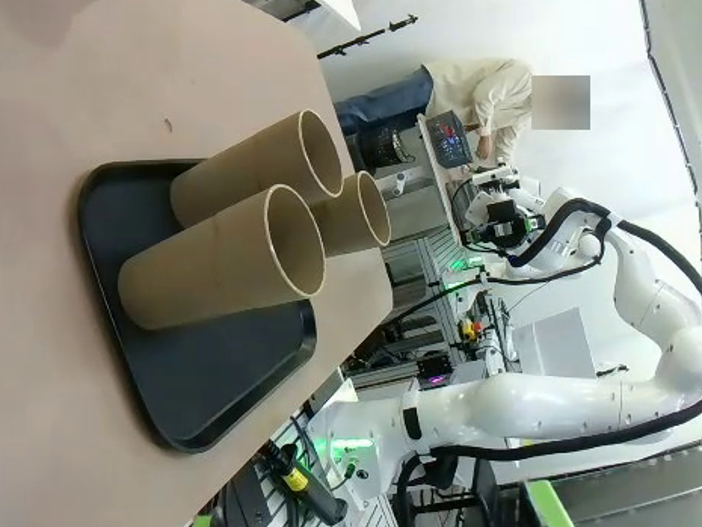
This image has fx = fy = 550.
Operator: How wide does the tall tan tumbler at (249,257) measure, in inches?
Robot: Looks like 2.8 in.
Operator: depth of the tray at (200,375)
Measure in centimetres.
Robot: Approximately 49.0 cm.
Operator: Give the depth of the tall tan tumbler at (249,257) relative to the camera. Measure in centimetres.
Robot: Looks like 35.9 cm.
